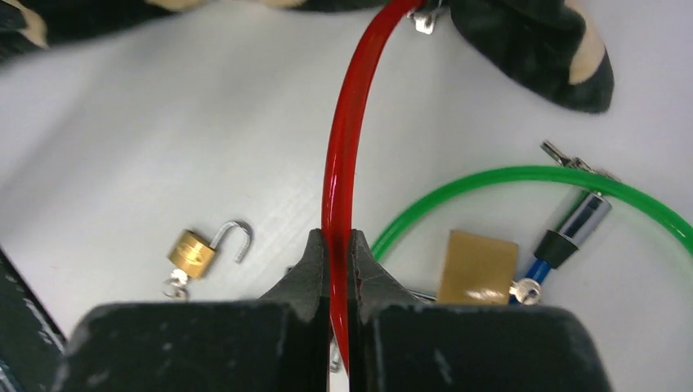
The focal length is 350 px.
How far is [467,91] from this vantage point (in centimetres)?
30.1

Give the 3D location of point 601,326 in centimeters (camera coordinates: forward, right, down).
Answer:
(26.3, 19.3, 9.7)

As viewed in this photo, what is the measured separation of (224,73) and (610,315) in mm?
389

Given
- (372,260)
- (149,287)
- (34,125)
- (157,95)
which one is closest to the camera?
(372,260)

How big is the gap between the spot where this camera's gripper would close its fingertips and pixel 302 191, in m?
0.172

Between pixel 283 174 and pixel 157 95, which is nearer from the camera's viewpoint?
pixel 283 174

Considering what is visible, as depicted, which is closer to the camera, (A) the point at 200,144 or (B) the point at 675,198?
(B) the point at 675,198

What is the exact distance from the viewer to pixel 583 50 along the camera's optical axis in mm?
255

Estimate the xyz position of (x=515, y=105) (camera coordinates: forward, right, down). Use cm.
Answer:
(29.3, 14.2, -7.6)

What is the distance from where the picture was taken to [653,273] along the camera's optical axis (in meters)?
0.261

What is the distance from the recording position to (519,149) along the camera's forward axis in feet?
0.945

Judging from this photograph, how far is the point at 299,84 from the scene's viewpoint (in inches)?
12.96

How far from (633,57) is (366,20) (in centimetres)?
22.2

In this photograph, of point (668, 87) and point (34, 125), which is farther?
point (34, 125)

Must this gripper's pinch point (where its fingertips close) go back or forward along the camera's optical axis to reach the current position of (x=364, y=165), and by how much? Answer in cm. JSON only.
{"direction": "forward", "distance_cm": 15.9}

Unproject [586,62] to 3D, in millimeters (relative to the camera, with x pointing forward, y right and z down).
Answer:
(261, 180, -100)

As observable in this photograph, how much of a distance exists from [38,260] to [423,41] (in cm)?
43.7

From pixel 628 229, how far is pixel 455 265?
5.25 inches

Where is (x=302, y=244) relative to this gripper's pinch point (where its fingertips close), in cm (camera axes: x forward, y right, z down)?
(16.1, -3.5, 2.5)

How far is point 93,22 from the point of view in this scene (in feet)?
1.147

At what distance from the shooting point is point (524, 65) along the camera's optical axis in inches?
10.93

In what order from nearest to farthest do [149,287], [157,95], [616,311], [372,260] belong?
[372,260]
[616,311]
[149,287]
[157,95]

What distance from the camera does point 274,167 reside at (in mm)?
324

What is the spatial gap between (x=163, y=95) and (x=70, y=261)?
0.192m

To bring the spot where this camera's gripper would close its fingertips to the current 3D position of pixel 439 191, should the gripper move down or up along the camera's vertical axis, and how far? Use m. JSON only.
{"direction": "up", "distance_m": 0.021}

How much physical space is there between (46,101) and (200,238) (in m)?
0.243

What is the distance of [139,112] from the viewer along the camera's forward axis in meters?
0.356
